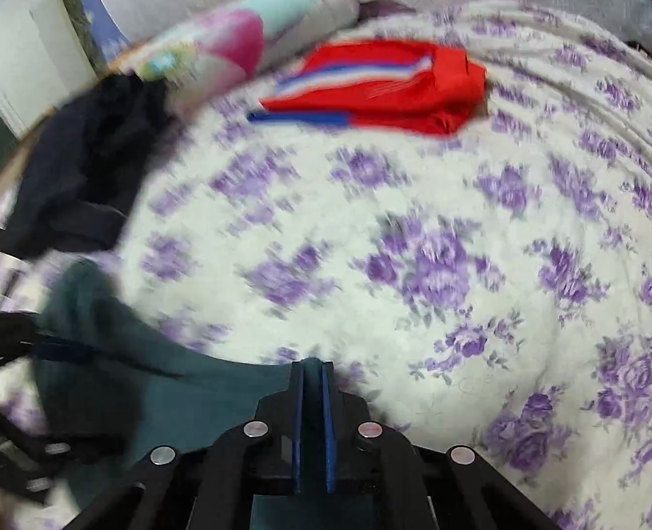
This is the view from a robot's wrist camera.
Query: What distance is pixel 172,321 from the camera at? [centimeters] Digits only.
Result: 18.8
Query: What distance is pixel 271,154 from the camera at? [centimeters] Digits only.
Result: 27.1
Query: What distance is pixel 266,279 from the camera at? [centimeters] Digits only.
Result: 19.1
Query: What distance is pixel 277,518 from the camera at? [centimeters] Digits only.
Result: 10.2
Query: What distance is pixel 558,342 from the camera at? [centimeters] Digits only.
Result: 13.2
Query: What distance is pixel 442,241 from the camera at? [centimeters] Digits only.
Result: 18.2
